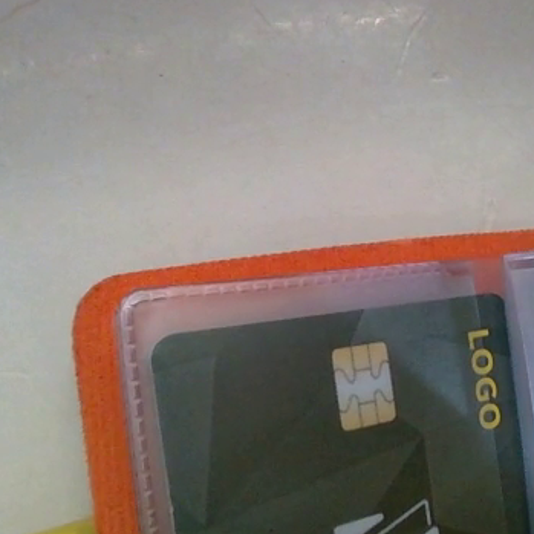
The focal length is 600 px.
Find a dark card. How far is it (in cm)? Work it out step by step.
Pixel: (343, 450)
Edge pixels: (177, 533), (523, 488)
Size in the image = √((523 − 177)² + (533 − 488)²) = 349 px
Real size ≈ 4.9 cm
Distance = focal length × real size / size in the image = 600 × 4.9 / 349 = 8.4 cm
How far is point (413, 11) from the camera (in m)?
0.10
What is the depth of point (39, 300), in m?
0.09
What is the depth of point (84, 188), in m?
0.10
